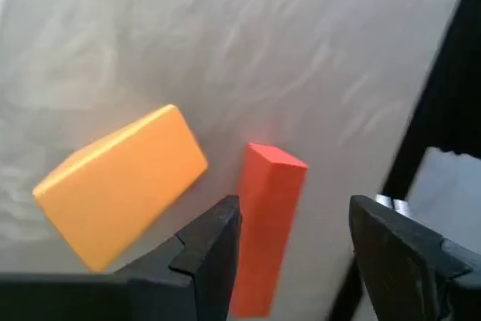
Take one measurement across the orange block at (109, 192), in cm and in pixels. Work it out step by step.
True size ≈ 5.2 cm
Edges: (61, 234), (187, 126)
Size in the image = √((187 − 61)² + (234 − 126)²) = 166 px
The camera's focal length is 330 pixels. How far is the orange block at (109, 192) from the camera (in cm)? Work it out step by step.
Depth = focal length × true size / size in the image = 330 × 5.2 / 166 = 10.3 cm
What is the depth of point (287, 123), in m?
0.14
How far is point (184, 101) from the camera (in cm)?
12.7
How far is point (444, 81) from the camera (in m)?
0.16
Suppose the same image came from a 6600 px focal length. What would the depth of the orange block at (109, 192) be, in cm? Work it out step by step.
Depth = focal length × true size / size in the image = 6600 × 5.2 / 166 = 206.7 cm
